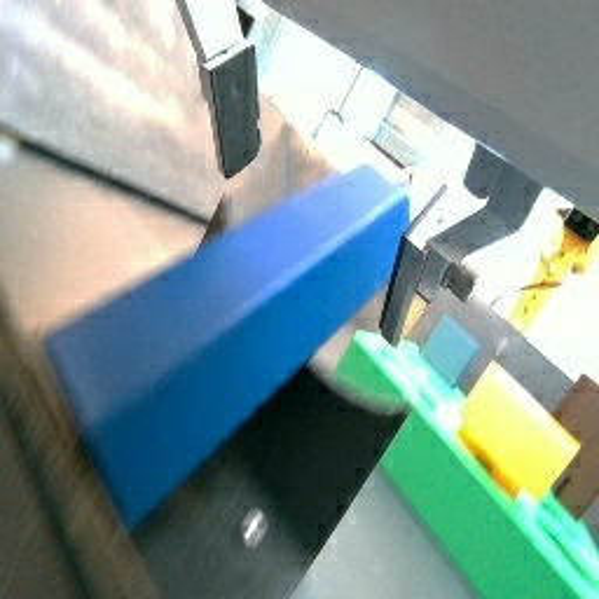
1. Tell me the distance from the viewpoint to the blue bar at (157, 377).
9.2 centimetres
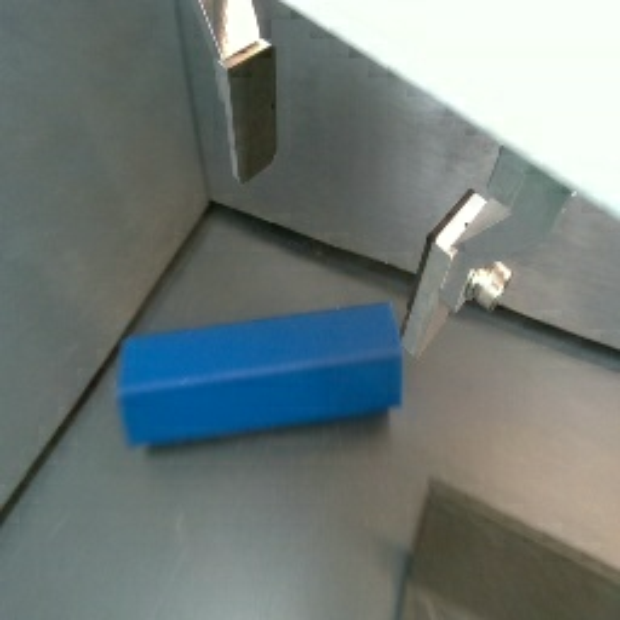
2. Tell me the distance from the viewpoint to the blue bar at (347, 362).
19.9 centimetres
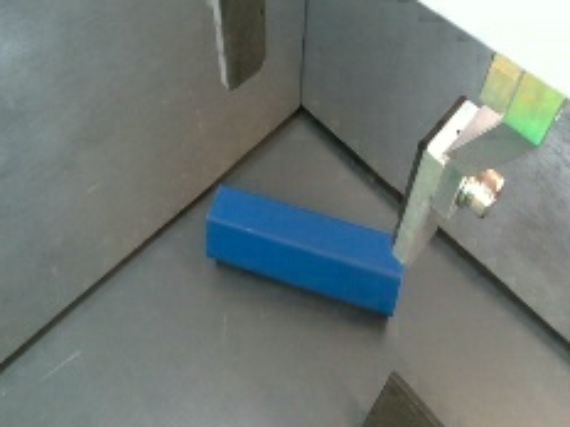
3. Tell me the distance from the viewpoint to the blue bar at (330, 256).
28.2 centimetres
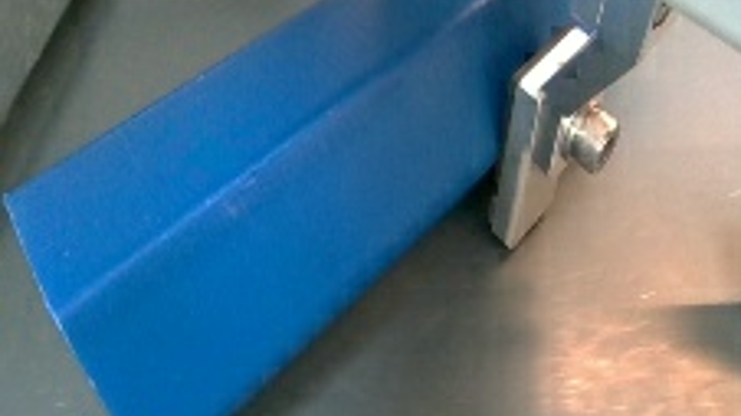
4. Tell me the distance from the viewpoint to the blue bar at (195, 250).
9.4 centimetres
